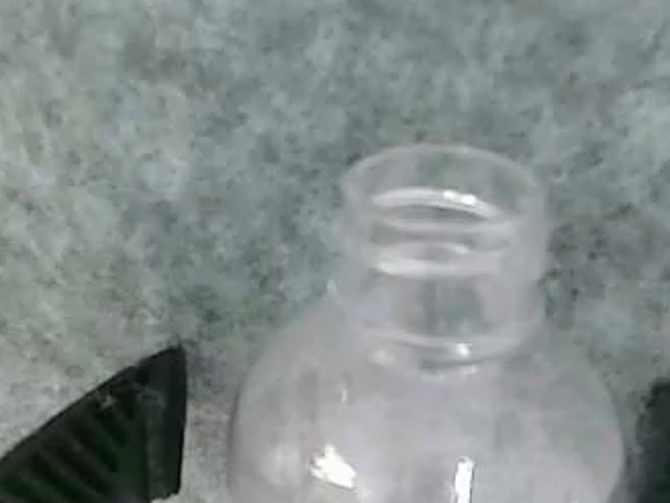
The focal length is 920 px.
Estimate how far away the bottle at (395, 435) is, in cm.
10.9
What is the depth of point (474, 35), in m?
0.096
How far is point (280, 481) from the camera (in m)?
0.114
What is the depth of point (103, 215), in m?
0.110
